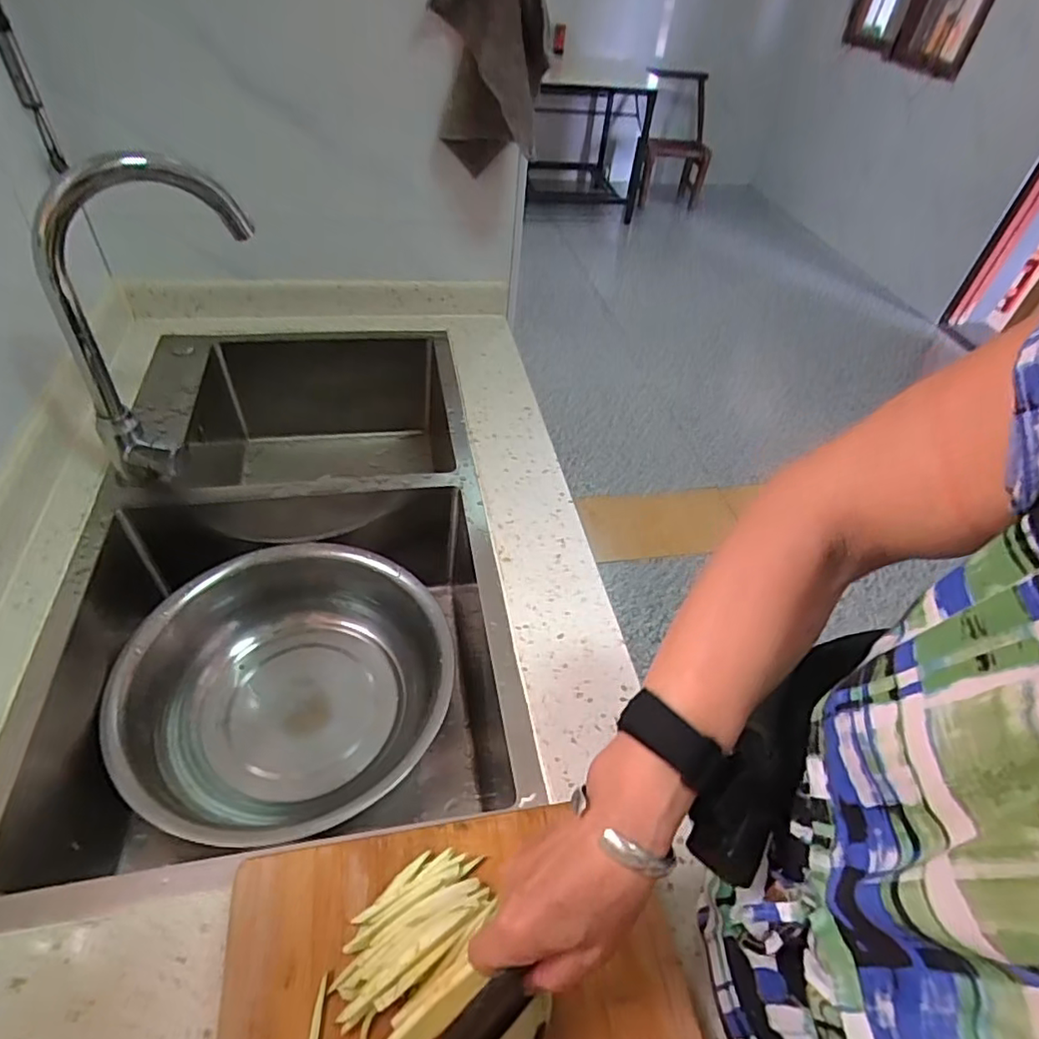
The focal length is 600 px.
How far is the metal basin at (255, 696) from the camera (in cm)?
68.7
